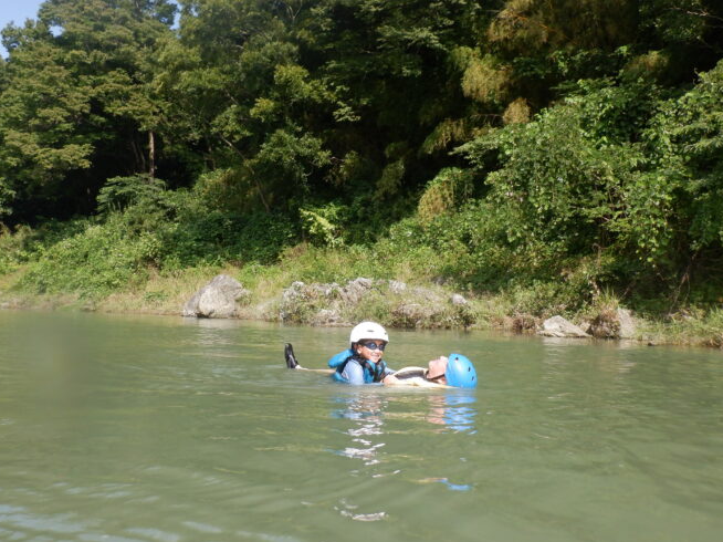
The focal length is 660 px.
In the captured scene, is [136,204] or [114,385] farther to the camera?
[136,204]

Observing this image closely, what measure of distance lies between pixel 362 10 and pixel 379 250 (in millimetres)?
7675

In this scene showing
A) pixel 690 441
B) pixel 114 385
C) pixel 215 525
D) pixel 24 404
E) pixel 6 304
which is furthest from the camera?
pixel 6 304

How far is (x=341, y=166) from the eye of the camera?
24.0 m

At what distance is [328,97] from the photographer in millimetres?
21966

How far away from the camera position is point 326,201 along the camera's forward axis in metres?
24.6

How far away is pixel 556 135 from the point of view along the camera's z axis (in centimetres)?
1452

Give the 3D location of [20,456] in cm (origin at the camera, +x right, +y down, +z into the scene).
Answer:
(-216, 117, 419)

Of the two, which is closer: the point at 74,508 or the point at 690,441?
the point at 74,508

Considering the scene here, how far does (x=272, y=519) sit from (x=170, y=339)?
9769 mm

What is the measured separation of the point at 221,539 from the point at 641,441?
10.5ft

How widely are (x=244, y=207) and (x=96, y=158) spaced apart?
1341 cm

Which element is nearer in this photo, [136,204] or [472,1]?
[472,1]

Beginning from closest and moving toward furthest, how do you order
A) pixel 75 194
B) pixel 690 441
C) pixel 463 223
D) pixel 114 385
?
pixel 690 441 → pixel 114 385 → pixel 463 223 → pixel 75 194

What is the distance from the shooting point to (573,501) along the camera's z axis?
3.46 metres

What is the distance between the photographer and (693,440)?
479 centimetres

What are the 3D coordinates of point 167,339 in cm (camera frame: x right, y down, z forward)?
(-363, 127, 1237)

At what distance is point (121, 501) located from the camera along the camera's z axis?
333cm

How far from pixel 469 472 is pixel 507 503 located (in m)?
0.55

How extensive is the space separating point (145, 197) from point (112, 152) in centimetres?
669

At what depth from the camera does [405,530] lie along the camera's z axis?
9.87ft

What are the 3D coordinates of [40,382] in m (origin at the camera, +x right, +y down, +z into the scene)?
(-3.51, 1.21, 7.22)

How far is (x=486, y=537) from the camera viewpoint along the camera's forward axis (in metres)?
2.95
